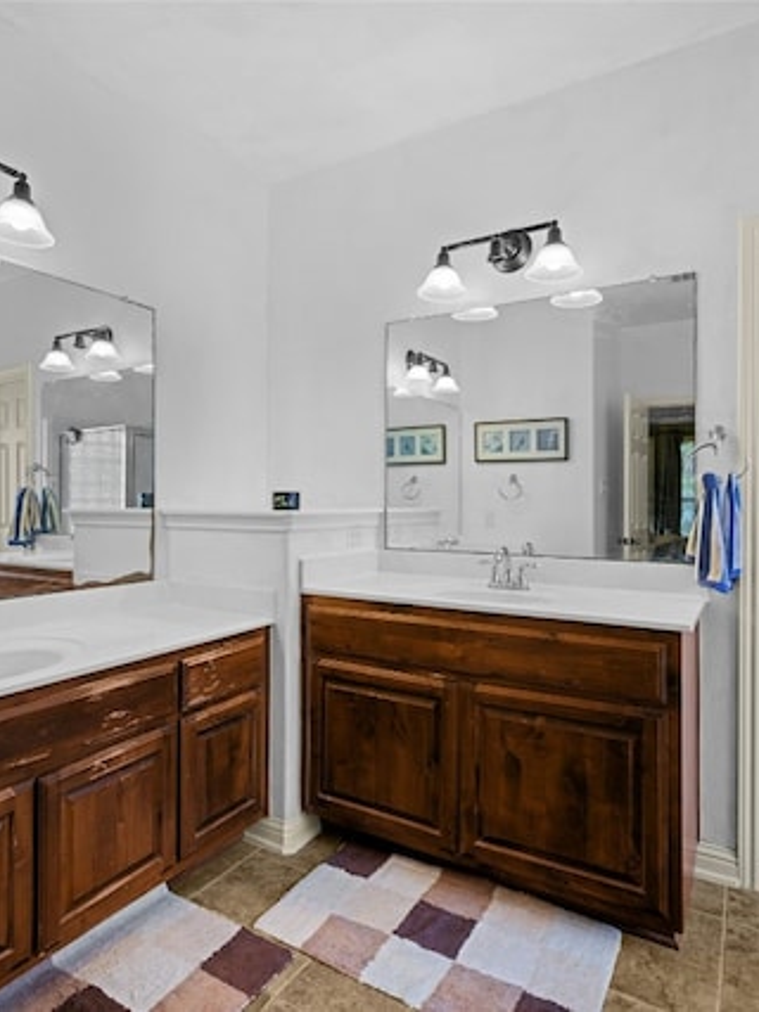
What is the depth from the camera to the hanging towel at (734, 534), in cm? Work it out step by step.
Edges: (734, 473), (734, 582)
True size parallel to the image plane ~ 33.7 cm
Size in pixels = 582 - 473 = 109 px
Focal length ~ 670 px
Distance from the camera = focal length * true size / size in pixels = 670 * 33.7 / 109 = 207.1 cm
